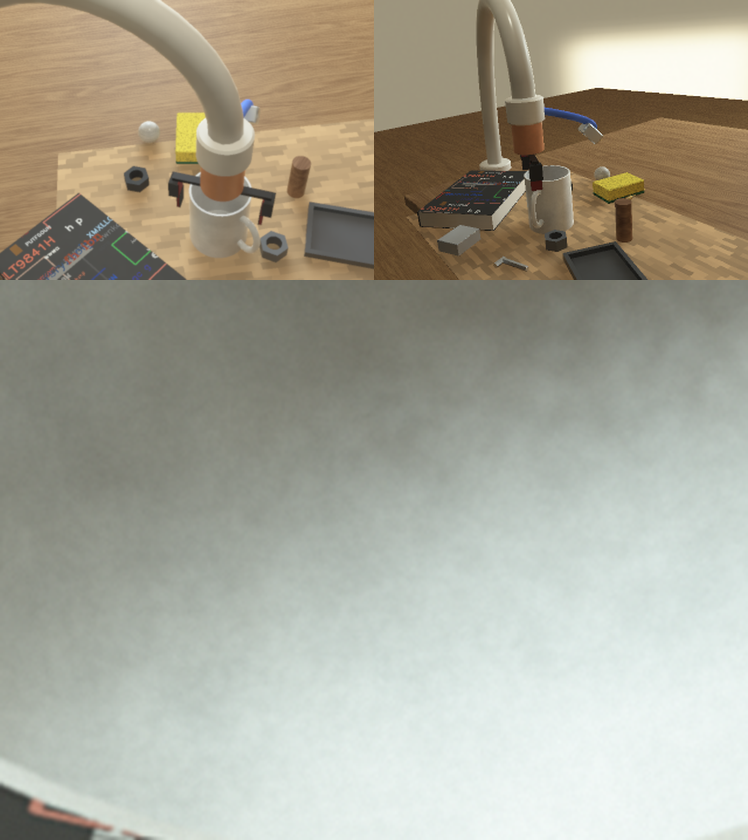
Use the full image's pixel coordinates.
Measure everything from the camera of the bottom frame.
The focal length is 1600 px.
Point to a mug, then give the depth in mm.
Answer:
[400, 312], 175 mm

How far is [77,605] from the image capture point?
13.8cm

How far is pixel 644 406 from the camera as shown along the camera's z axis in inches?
6.33

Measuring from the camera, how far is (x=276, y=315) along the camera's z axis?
169 millimetres

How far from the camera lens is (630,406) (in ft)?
0.531

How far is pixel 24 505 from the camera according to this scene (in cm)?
13.8
